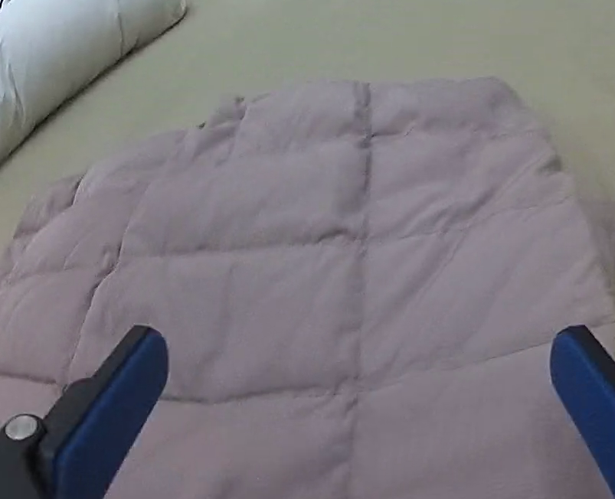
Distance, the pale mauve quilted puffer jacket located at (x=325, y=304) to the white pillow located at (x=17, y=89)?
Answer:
~82.8 centimetres.
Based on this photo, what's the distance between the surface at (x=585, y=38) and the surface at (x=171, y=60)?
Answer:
~60.8 centimetres.
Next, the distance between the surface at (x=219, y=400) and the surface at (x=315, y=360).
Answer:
~4.1 centimetres.
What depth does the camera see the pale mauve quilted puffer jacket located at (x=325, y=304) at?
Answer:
~18.7 centimetres.
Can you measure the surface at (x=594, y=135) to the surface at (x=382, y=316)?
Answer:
~20.8 centimetres.
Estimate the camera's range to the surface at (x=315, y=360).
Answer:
~17.4 centimetres.
